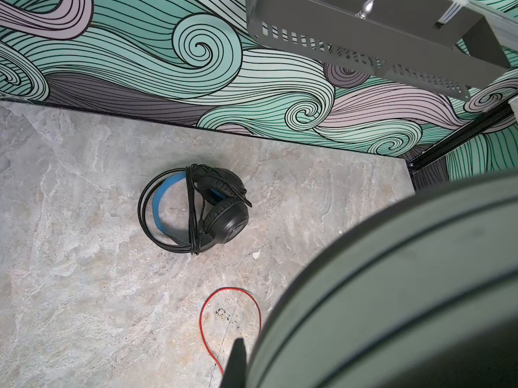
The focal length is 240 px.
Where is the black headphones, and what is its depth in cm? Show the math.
Position in the image: (219, 185)
Edge pixels: (143, 228), (243, 187)
Size in the image = sqrt((243 - 143)^2 + (228 - 187)^2) = 108 px
True size: about 22.7 cm
Distance = focal length * true size / size in the image = 240 * 22.7 / 108 = 50.4 cm
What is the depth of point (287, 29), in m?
0.298
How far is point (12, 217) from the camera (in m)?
0.453
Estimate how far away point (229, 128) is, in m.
0.675
